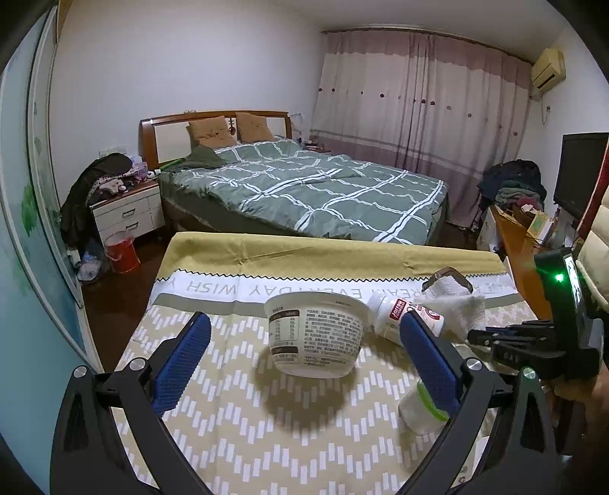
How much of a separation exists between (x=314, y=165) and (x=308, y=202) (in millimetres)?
835

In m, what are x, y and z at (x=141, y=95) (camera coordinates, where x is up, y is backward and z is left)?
(1.399, -1.363, 1.435)

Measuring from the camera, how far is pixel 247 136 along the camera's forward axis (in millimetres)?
2248

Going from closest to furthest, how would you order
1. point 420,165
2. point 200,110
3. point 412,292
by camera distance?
point 412,292 < point 200,110 < point 420,165

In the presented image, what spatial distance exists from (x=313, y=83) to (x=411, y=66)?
1497 millimetres

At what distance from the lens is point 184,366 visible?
0.254ft

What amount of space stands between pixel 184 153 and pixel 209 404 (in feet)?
7.53

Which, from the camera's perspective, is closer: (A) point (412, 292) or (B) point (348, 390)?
(B) point (348, 390)

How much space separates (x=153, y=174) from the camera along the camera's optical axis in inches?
63.56

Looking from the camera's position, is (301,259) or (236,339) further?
(301,259)

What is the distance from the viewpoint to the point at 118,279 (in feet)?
4.25

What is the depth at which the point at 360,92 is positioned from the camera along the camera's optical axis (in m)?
2.67

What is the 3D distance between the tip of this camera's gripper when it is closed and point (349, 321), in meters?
0.05

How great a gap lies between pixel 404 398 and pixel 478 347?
0.13 m

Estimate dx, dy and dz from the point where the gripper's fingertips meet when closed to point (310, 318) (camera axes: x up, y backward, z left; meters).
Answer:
(-0.013, -0.030, -0.006)

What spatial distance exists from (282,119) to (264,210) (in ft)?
7.70

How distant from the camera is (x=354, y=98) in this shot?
2.75m

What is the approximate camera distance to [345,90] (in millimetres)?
2772

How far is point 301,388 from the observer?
7.25 inches

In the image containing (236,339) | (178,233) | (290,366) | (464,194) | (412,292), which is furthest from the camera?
(464,194)

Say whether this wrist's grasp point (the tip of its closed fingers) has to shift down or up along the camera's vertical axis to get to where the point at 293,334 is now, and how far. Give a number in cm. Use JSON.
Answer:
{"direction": "down", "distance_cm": 2.4}

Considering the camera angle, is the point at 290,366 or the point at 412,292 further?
the point at 412,292

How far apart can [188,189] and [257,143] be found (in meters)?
1.15

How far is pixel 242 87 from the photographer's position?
2.13 metres

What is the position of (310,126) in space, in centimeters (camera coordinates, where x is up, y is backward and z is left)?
(193.2, -326.4, -12.5)

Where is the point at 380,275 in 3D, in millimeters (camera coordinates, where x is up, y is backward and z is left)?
(-36, -332, -115)

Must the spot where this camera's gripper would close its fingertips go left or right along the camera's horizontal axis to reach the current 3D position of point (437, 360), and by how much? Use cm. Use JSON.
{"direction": "right", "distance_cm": 5.1}
